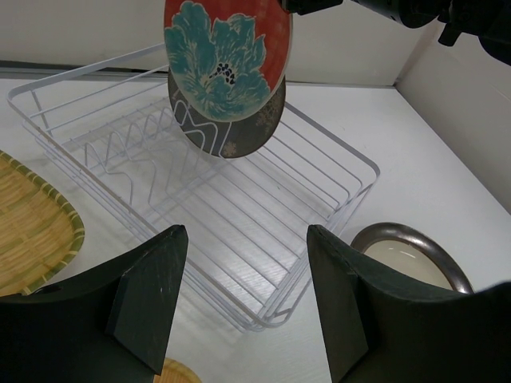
Is the pale motif at (231, 149) still farther away than 69 centimeters along the line the tool tip is pointing? Yes or no?

No

Work out how far left or right the pale motif at (231, 149) is from the claw.

Around 3.5 centimeters left.

